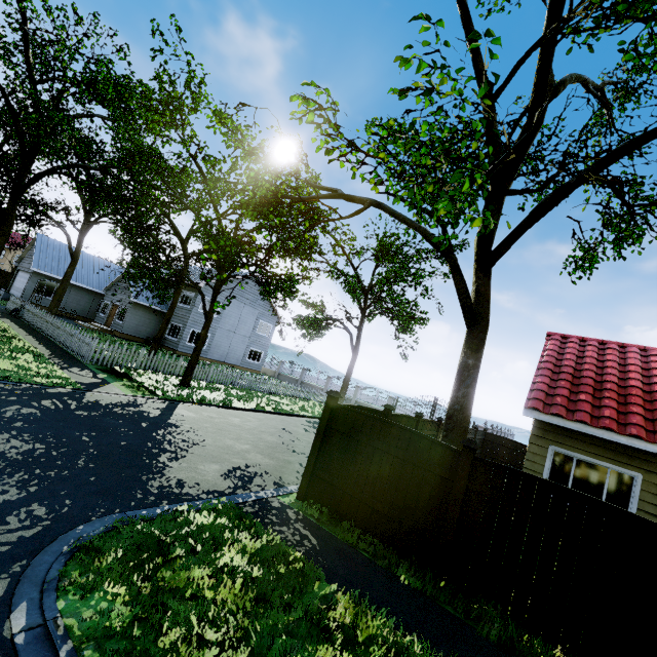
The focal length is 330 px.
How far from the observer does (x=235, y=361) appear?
32.6 meters

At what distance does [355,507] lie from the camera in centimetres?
628

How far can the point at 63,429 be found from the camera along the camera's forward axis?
671 centimetres

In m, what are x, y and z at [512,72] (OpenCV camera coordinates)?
(4.80, -6.67, 8.55)

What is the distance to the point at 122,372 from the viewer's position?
14.2 m

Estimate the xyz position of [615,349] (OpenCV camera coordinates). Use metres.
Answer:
(9.93, 0.73, 11.37)

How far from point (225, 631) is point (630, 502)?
33.8ft

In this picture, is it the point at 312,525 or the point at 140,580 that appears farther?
the point at 312,525

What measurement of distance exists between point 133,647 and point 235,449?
6251 mm

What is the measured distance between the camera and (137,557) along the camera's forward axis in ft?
12.6

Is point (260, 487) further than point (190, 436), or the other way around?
point (190, 436)

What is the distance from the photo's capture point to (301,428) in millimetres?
14789

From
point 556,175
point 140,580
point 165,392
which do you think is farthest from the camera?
point 165,392

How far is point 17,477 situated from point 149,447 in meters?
2.66

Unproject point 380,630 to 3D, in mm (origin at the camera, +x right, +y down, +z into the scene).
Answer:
(586, 3417, 3713)

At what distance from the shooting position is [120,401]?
996 cm

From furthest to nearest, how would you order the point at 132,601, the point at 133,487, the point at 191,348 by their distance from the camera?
the point at 191,348 > the point at 133,487 > the point at 132,601

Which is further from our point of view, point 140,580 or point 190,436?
point 190,436

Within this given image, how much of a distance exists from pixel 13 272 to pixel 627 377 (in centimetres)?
4833

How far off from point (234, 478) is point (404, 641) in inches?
177

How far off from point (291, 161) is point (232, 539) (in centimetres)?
1239

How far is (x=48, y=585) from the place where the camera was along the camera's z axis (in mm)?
3117

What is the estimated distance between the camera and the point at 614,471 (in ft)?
28.7
